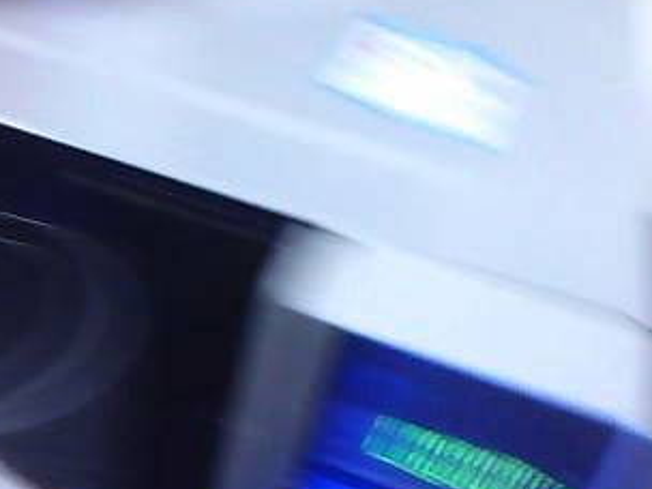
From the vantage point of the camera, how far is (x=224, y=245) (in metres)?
0.24

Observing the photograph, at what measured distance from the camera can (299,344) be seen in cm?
21.5

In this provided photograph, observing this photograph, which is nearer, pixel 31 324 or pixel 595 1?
pixel 31 324

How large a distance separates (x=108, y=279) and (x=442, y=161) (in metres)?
0.10

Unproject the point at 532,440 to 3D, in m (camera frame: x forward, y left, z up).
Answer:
(0.210, -0.044, -0.041)

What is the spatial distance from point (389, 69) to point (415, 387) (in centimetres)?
13.3

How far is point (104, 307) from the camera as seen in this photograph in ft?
0.88

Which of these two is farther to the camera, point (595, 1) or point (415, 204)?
point (595, 1)

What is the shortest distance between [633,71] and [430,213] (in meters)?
0.14

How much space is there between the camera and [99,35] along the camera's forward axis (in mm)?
294

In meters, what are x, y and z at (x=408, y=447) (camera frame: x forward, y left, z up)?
(0.220, -0.018, -0.044)

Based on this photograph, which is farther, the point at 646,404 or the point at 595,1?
the point at 595,1

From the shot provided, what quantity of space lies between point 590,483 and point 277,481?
7.2 centimetres

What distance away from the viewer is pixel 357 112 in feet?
0.94

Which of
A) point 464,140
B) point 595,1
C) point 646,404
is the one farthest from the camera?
point 595,1

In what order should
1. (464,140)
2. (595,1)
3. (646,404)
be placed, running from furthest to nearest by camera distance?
(595,1)
(464,140)
(646,404)

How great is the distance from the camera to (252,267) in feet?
0.81

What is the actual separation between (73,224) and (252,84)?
68 mm

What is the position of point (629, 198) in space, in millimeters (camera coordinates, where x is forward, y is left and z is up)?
(276, -87, 13)

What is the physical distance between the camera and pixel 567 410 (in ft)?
0.67

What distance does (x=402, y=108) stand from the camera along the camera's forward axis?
292 millimetres

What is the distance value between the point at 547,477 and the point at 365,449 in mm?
40

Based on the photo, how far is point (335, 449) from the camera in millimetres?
227
